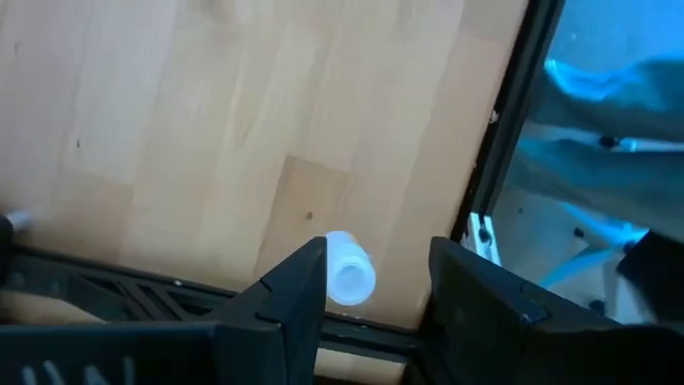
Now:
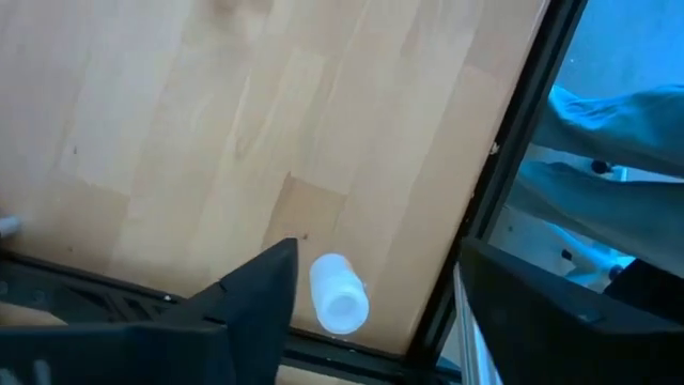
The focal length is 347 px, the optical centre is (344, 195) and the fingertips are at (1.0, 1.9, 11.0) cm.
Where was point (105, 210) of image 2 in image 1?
[111, 200]
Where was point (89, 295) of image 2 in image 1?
[104, 283]
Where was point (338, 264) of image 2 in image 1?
[344, 240]
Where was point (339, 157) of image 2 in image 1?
[338, 135]
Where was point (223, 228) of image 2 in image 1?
[228, 213]
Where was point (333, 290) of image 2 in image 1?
[340, 262]
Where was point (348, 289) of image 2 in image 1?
[355, 261]
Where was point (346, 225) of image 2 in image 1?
[350, 201]
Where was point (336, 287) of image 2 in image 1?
[342, 259]
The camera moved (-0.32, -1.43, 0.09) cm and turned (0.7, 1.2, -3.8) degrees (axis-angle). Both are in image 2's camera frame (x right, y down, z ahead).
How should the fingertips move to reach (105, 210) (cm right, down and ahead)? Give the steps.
In image 1: (111, 200)
Lens distortion: small
With the camera's turn undone = (111, 200) rotated by (-0.7, -1.2, 3.8) degrees = (100, 188)
Disparity in y = 188 - 210 = -22 px
Pixels from centre = 188 - 195 = -7 px
Depth = (focal length × move down - pixels from centre × move ahead) / disparity = (347 × (-1.43) - (-7) × 0.09) / (-22) = (-496.21 - (-0.63)) / (-22) = -495.58 / (-22) = 22.5 cm
Right of the camera ≈ -15.7 cm
Down from the camera ≈ 0.9 cm
Offset = (right, down, depth) - fingertips = (-15.7, 0.9, 22.5) - (1.0, 1.9, 11.0) = (-16.7, -1.0, 11.5) cm
Would the fingertips close on that exact spot? no
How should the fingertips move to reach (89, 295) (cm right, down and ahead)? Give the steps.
In image 1: (104, 283)
Lens distortion: small
With the camera's turn undone = (104, 283) rotated by (-0.7, -1.2, 3.8) degrees = (87, 272)
Disparity in y = 272 - 295 = -23 px
Pixels from centre = 272 - 195 = 77 px
Depth = (focal length × move down - pixels from centre × move ahead) / disparity = (347 × (-1.43) - 77 × 0.09) / (-23) = (-496.21 - 6.93) / (-23) = -503.14 / (-23) = 21.9 cm
Right of the camera ≈ -16.4 cm
Down from the camera ≈ 6.4 cm
Offset = (right, down, depth) - fingertips = (-16.4, 6.4, 21.9) - (1.0, 1.9, 11.0) = (-17.4, 4.5, 10.9) cm
Would the fingertips close on that exact spot? no
